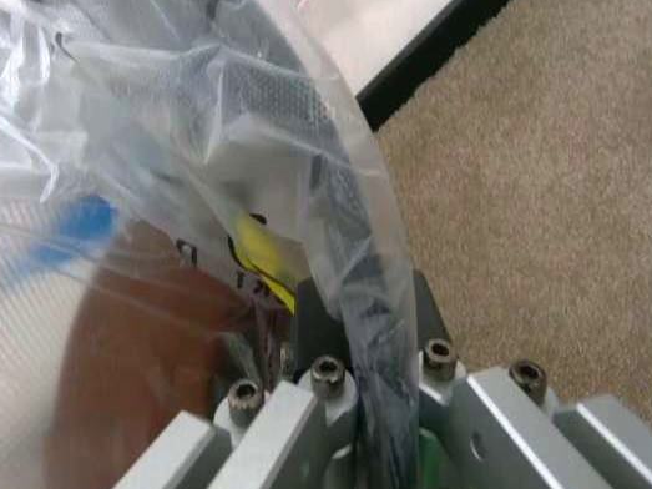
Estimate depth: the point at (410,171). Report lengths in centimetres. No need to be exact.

Approximately 48 cm.

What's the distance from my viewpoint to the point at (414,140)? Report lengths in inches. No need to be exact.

Approximately 19 in.

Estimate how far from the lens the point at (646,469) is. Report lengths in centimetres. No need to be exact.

Approximately 6 cm.

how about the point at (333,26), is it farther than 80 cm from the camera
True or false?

False.

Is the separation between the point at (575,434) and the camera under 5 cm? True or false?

False.

